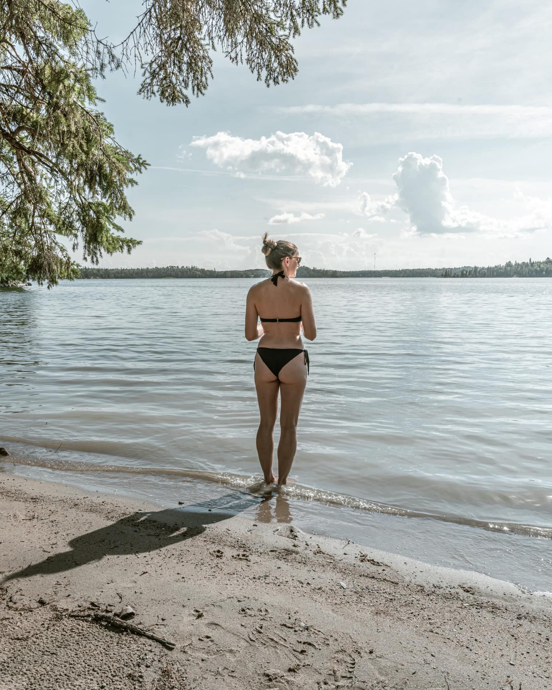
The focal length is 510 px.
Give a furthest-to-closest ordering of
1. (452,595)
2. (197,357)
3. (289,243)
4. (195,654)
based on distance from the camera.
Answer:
1. (197,357)
2. (289,243)
3. (452,595)
4. (195,654)

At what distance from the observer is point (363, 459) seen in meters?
6.14

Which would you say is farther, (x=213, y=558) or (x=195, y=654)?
(x=213, y=558)

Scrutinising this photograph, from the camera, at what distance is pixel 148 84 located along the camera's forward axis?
5807 millimetres

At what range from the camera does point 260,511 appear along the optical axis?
14.7 feet

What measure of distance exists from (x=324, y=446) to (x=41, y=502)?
349 centimetres

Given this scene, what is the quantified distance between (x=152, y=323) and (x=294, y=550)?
22.5 metres

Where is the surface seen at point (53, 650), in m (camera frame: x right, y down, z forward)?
(-1.00, 1.37, 2.27)

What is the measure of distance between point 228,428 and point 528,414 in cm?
484

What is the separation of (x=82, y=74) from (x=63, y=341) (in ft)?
45.3

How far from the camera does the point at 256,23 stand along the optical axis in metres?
5.32

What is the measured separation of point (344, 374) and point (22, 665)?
33.0 feet

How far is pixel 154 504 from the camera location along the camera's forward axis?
4.49 metres

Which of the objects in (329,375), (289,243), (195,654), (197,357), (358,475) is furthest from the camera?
(197,357)

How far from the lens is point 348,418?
26.2 feet

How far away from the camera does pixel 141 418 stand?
7.78 metres

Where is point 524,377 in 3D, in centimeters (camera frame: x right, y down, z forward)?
(556, 74, 1145)

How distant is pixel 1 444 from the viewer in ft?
21.2

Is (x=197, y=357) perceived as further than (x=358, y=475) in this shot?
Yes

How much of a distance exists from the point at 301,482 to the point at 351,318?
23.6 meters

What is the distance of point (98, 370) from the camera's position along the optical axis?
11.9 metres

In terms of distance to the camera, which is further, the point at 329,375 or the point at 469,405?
the point at 329,375

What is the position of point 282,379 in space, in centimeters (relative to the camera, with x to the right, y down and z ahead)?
(6, 33, 475)
